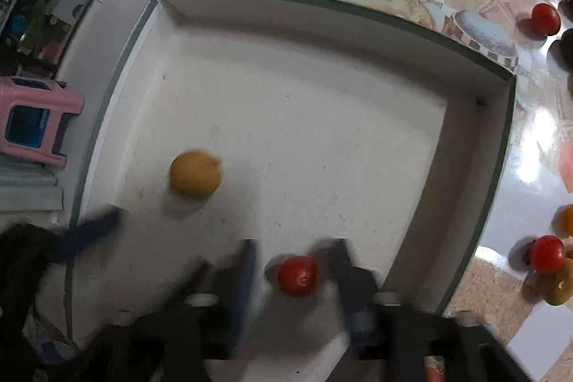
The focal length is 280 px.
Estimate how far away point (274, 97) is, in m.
0.14
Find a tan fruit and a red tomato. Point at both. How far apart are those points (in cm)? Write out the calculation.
Tan fruit: at (194, 175), depth ≈ 13.0 cm
Red tomato: at (298, 272), depth ≈ 12.2 cm
Offset in the image plane ≈ 6.8 cm
Depth offset = 13.0 − 12.2 = 0.8 cm
Total distance = √(offset in the image plane² + depth offset²) = √(6.8² + 0.8²) = 6.8 cm
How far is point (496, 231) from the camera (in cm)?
11.6
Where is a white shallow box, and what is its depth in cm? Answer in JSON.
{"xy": [353, 122], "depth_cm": 13.4}
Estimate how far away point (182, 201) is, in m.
0.15
